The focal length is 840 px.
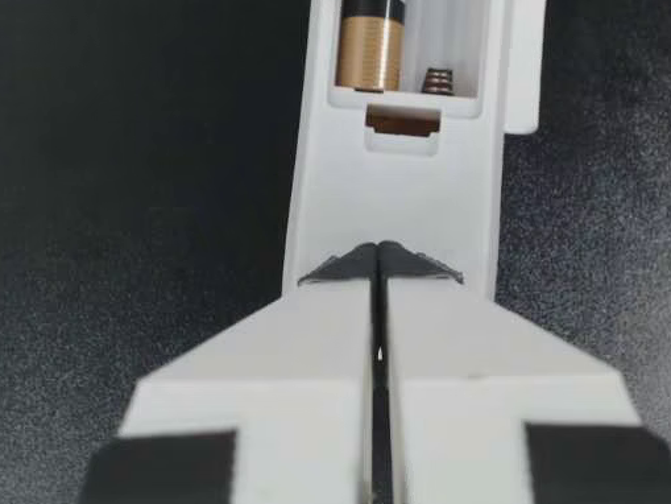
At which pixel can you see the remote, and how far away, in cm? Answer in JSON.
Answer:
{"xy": [396, 184], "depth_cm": 16.9}

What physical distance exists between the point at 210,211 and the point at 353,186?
45 mm

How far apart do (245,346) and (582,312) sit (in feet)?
0.442

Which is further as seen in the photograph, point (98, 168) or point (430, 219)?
point (98, 168)

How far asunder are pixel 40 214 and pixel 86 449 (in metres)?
0.056

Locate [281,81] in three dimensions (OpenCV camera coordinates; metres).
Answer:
(-0.013, -0.040, 0.197)

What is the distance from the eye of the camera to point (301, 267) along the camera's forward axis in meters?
0.168

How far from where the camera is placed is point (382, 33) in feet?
0.554

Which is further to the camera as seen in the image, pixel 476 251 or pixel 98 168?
pixel 98 168

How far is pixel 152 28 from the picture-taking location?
0.199 m

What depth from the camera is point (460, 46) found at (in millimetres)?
179

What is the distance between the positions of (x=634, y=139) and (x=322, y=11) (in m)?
0.079

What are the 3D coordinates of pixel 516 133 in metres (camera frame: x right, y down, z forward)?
(0.042, -0.028, 0.194)

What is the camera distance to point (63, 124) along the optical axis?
20.1cm

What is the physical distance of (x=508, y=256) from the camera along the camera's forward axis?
0.641 ft

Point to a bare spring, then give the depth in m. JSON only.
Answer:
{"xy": [438, 79], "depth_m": 0.177}

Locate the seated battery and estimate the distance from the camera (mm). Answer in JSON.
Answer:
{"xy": [381, 4], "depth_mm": 168}

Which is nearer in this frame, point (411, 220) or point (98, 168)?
point (411, 220)

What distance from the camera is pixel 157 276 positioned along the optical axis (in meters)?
0.200

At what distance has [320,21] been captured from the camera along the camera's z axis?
171 millimetres
